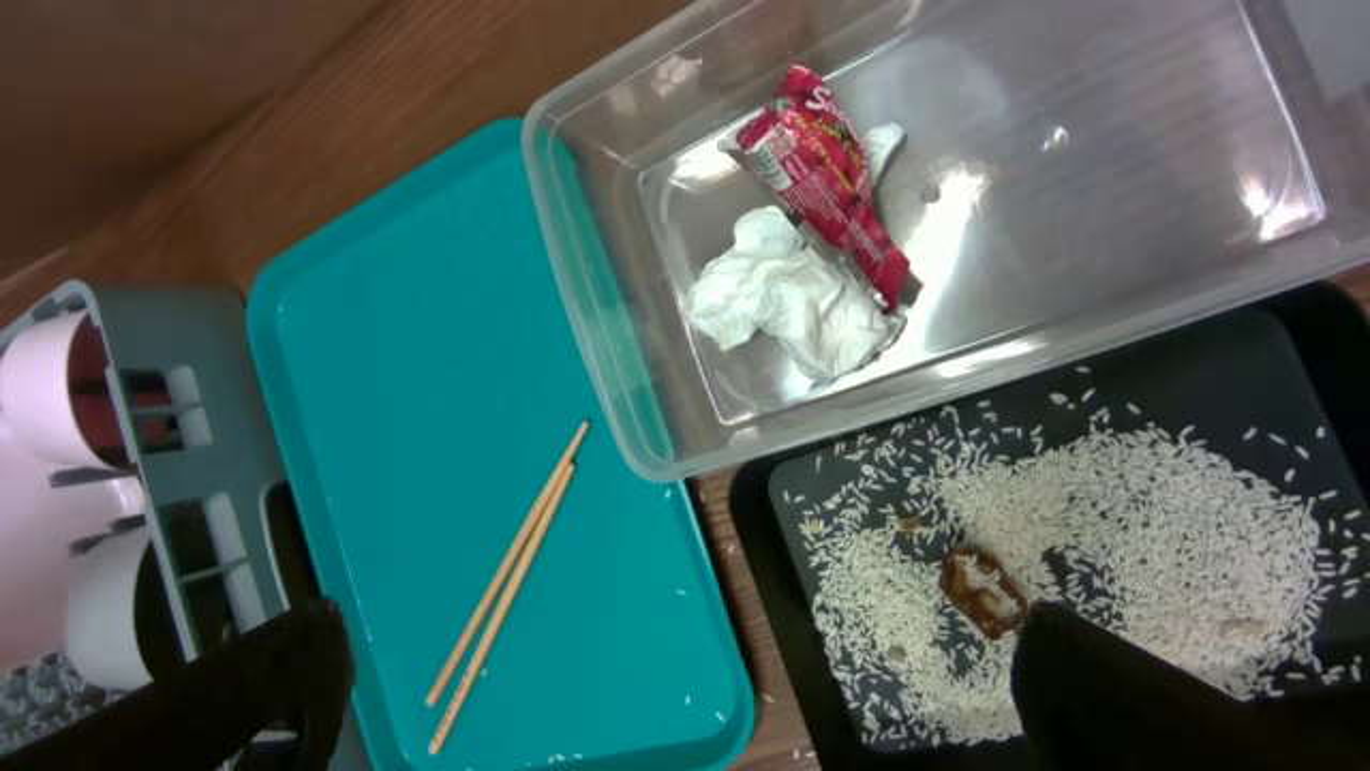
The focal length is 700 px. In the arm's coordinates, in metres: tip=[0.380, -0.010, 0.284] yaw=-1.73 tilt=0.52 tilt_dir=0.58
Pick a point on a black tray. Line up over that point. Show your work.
Black tray: at (1306, 328)
Where the gripper would land: (879, 424)
Error right in the picture ≈ 0.174 m
Error up in the picture ≈ 0.049 m
Picture right, in the arm's axes = (cos(yaw), sin(yaw)) = (cos(-1.73), sin(-1.73)) = (-0.159, -0.987)
Picture up, in the arm's axes = (-sin(yaw), cos(yaw)) = (0.987, -0.159)
Move = error right × picture right + error up × picture up = 0.174 × (-0.159, -0.987) + 0.049 × (0.987, -0.159) = (0.021, -0.180) m
Target = tip + move = (0.380, -0.010) + (0.021, -0.180) = (0.401, -0.190) m
Length of the move = √(0.021² + (-0.180)²) = 0.181 m
Lined up to begin with (within 0.02 m)? 0.181 ≥ 0.02, so no
